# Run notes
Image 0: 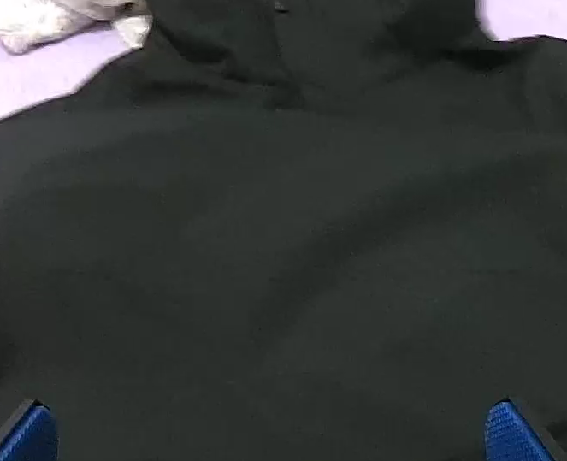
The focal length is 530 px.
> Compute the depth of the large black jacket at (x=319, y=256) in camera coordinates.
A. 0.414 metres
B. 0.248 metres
B.
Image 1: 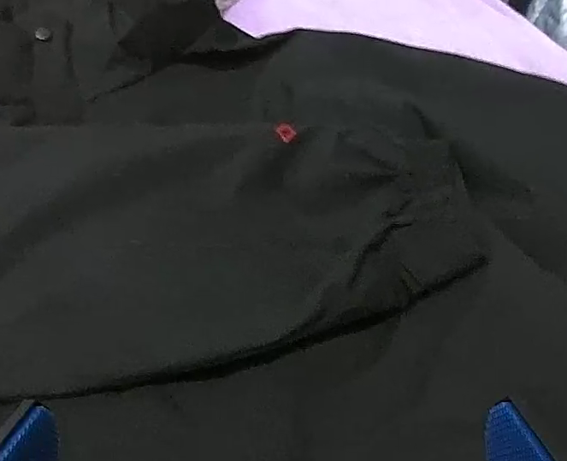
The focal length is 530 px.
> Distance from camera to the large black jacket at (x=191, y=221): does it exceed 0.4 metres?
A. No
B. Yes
A.
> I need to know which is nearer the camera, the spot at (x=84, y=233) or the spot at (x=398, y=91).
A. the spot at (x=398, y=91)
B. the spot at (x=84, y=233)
B.
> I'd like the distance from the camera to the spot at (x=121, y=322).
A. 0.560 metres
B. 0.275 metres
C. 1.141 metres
B.
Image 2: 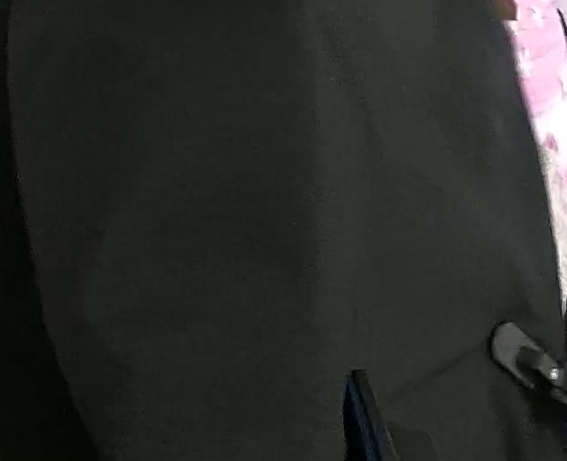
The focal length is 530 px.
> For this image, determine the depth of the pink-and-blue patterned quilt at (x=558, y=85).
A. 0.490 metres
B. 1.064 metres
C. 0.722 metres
B.
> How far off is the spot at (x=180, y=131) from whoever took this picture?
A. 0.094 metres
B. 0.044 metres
A.
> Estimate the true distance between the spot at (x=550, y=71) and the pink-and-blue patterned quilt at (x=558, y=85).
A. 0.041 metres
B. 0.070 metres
B.
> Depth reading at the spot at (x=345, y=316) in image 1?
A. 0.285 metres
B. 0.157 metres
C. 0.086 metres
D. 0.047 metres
A.
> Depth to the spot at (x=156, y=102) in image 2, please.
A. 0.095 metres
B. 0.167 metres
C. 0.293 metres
A.
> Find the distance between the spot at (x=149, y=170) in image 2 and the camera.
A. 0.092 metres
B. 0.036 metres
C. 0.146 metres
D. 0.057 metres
A.
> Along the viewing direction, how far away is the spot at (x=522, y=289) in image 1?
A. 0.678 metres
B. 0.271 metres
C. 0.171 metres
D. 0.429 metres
B.
